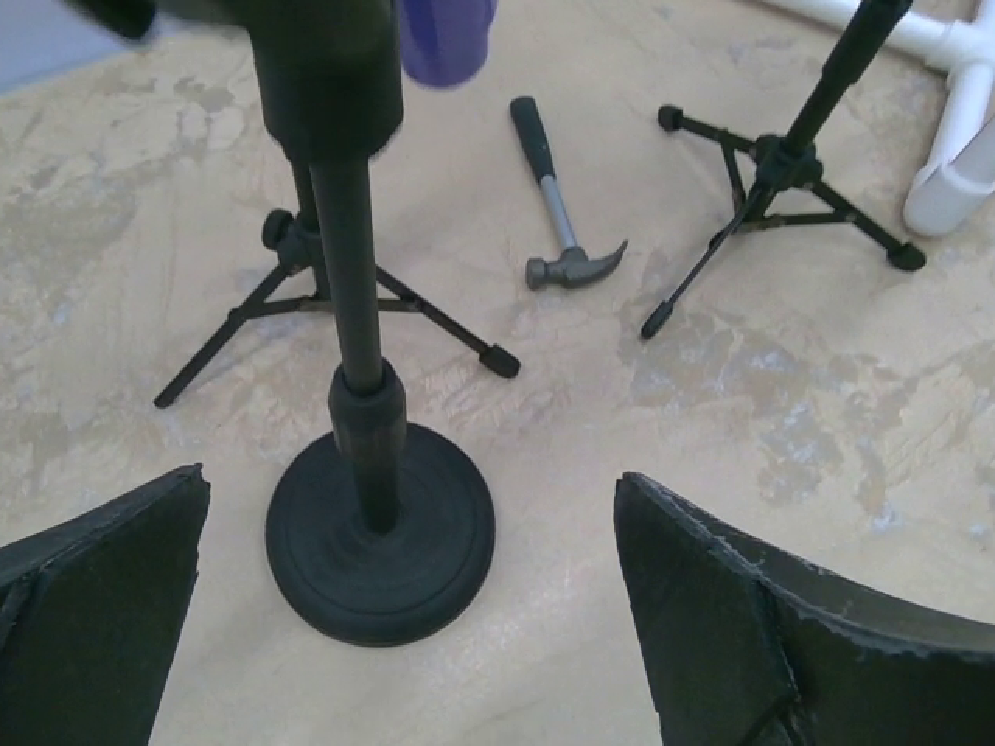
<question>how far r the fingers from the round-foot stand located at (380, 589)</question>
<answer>Around 16.8 cm, I'd say.</answer>
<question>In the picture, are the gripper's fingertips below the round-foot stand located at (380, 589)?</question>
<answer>No.</answer>
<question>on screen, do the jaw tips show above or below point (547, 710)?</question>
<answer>The jaw tips appear above point (547, 710) in the camera image.</answer>
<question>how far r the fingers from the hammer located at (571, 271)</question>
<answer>Around 27.5 cm, I'd say.</answer>
